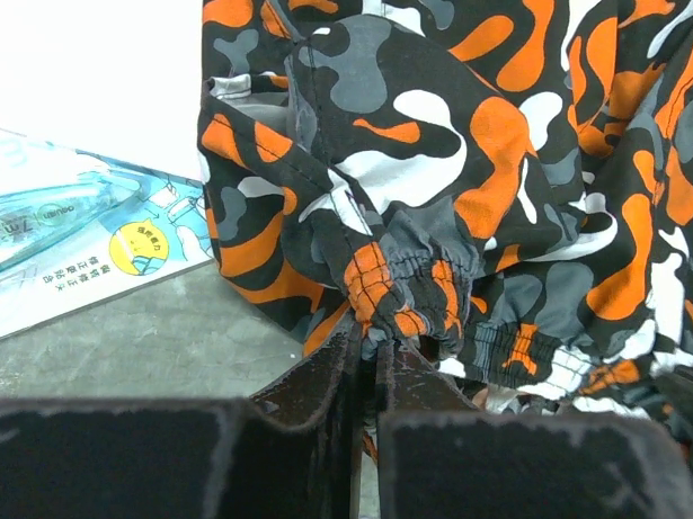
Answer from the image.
Prompt: What's the depth to the blister pack at (32, 236) (mm)?
Response: 191 mm

Prompt: What's the depth to pixel (692, 423) (mm)?
Response: 202 mm

Prompt: What's the depth to pixel (222, 330) (mm)?
Response: 227 mm

Prompt: What's the depth to pixel (122, 288) (mm)?
Response: 212 mm

Prompt: What's the depth to pixel (97, 366) (mm)?
Response: 214 mm

Prompt: What's the depth to pixel (168, 36) (mm)?
Response: 208 mm

Prompt: If I'm looking through this camera, how far away is pixel (556, 151) (mm)?
Response: 194 mm

Prompt: Estimate how far pixel (122, 288) lies from pixel (556, 151) in the physical scene. In mm, please.
Response: 190 mm

